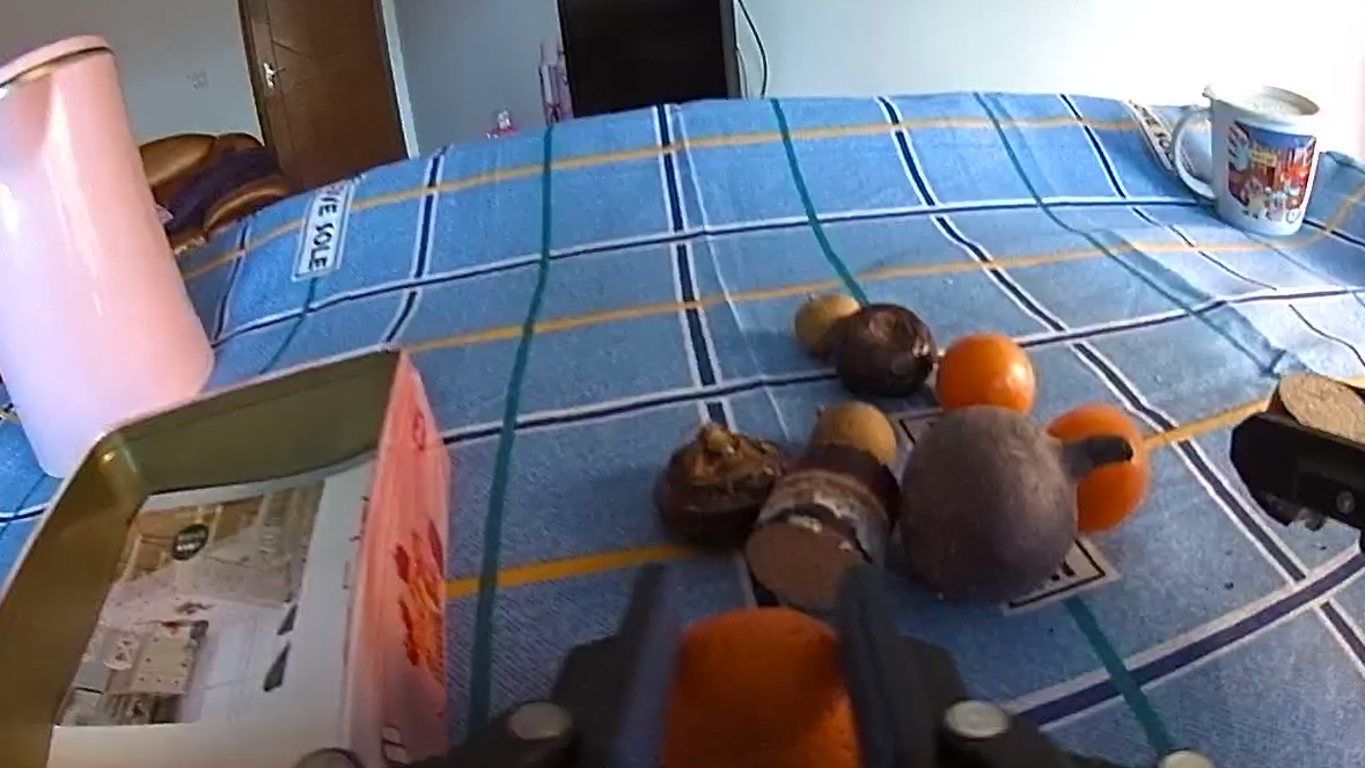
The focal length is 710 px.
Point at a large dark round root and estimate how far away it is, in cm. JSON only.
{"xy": [986, 503], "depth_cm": 15.2}
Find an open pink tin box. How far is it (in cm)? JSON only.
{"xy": [199, 543], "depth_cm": 20.0}
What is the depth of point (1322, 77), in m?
0.796
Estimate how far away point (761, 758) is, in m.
0.106
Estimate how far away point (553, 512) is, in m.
0.215
